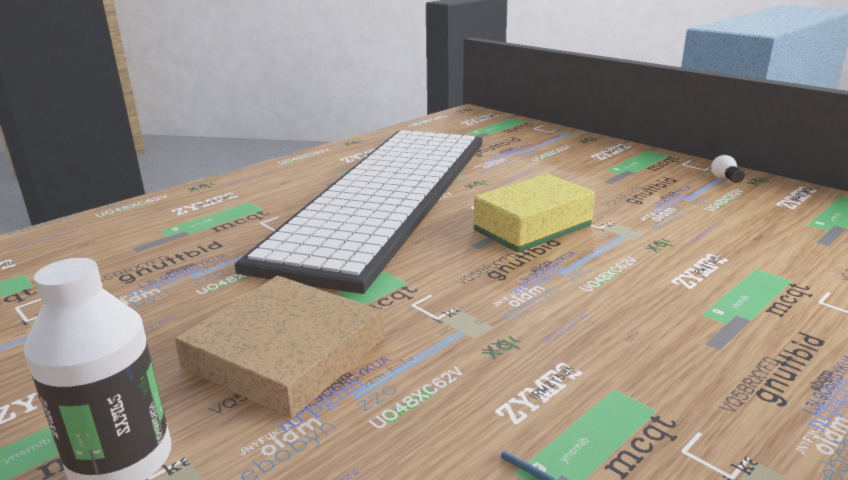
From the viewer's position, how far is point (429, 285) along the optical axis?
591 mm

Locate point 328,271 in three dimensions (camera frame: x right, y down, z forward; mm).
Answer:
(-85, 28, 588)

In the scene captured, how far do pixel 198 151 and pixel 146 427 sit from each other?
3.53 meters

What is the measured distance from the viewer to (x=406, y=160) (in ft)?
2.77

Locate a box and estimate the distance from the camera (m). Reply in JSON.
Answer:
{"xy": [281, 343], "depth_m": 0.467}

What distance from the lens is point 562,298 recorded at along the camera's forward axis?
567 mm

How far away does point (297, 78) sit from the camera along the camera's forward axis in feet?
12.05

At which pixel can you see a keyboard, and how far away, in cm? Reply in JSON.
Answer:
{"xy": [363, 214], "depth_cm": 69.3}

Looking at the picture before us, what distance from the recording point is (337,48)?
355.8cm

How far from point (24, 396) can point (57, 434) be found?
4.79 inches

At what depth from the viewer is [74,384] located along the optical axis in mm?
347

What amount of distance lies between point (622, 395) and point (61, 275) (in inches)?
13.96

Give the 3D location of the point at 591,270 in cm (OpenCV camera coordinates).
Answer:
(15.5, 2.8, 61.0)

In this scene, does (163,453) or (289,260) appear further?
(289,260)

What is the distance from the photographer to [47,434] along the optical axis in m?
0.43

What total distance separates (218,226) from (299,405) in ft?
1.09

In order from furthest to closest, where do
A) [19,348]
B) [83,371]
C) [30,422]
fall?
[19,348] > [30,422] > [83,371]

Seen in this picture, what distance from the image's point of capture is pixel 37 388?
0.36 metres

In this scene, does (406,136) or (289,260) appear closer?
(289,260)
